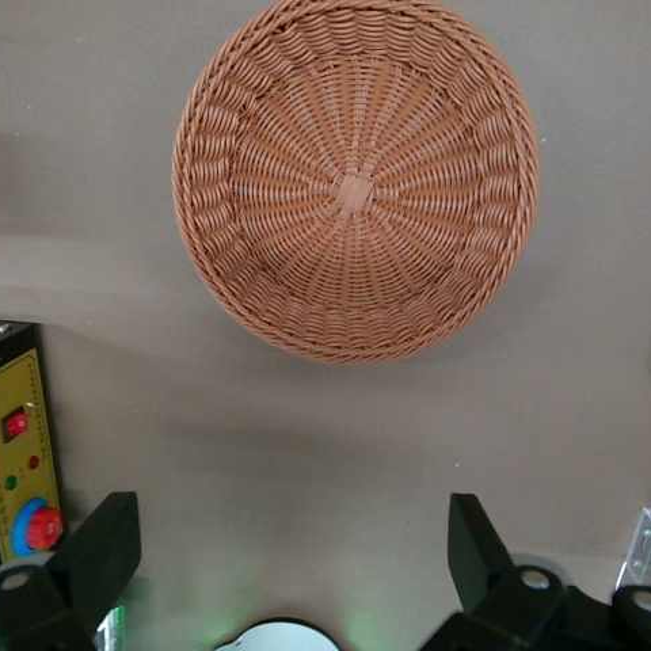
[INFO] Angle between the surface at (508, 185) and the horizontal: 56°
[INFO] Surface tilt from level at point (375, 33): 49°
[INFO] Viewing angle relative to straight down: 19°
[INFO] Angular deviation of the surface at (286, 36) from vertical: 32°
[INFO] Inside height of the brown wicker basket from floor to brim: 5.1 centimetres
